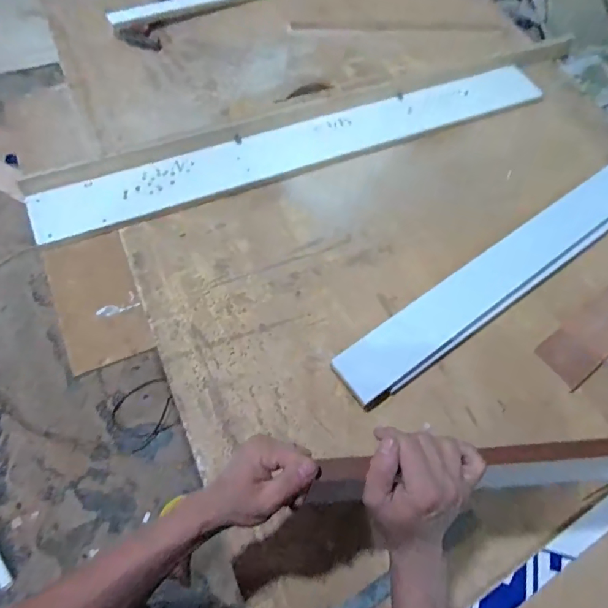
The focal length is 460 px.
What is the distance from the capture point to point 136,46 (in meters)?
1.158

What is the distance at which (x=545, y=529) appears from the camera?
0.715 meters

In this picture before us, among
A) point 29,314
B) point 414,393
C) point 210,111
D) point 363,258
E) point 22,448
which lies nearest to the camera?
point 414,393

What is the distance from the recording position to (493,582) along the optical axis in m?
0.658

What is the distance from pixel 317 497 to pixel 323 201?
565 mm

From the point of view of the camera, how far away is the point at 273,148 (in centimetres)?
101.2

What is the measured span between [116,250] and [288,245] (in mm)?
324

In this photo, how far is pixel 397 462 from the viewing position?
0.422 m

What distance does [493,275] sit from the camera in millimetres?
825

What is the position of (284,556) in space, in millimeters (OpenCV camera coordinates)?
(-28, 356, 653)

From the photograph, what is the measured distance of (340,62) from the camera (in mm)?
1222

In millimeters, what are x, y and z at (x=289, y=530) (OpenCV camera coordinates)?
(-21, 326, 665)

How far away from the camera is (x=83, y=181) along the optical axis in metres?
0.913

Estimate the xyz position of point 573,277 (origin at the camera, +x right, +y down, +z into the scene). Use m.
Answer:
(0.528, -0.051, 0.908)

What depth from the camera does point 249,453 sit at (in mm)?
448

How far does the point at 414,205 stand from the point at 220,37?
676 mm

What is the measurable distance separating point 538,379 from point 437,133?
0.615 meters

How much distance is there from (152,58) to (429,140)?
707 mm

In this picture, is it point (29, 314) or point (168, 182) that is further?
point (29, 314)

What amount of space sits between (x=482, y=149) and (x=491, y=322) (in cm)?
47.4

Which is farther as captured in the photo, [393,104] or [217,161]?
[393,104]

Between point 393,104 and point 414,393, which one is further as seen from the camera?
point 393,104

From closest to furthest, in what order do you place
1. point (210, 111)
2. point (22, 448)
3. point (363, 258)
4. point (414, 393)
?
point (414, 393)
point (363, 258)
point (210, 111)
point (22, 448)
